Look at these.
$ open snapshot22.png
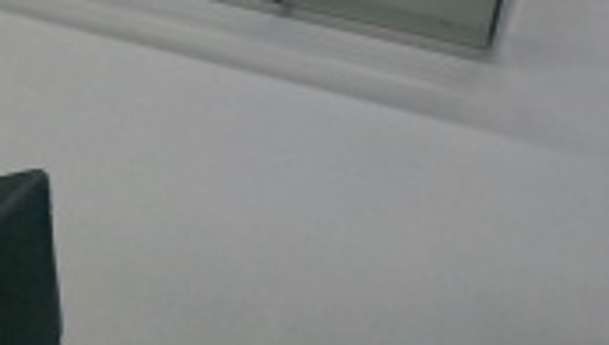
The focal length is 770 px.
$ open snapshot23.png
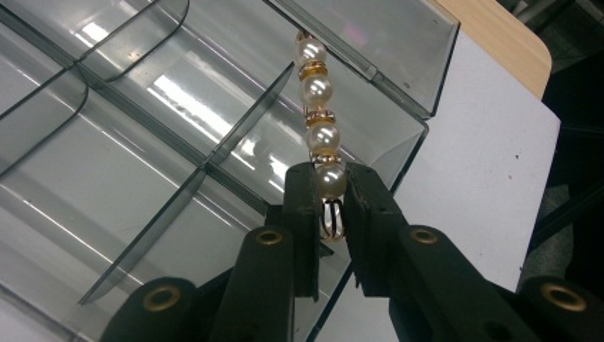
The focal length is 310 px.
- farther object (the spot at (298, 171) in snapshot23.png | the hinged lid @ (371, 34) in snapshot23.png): The hinged lid @ (371, 34) in snapshot23.png
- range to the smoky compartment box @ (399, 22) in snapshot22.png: 202 mm
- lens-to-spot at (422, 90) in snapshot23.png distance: 185 mm
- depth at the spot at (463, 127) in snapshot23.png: 190 mm
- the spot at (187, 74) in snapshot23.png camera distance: 146 mm
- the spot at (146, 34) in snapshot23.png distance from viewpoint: 143 mm
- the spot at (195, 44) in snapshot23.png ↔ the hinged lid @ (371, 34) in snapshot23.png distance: 103 mm
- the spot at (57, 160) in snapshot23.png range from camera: 122 mm
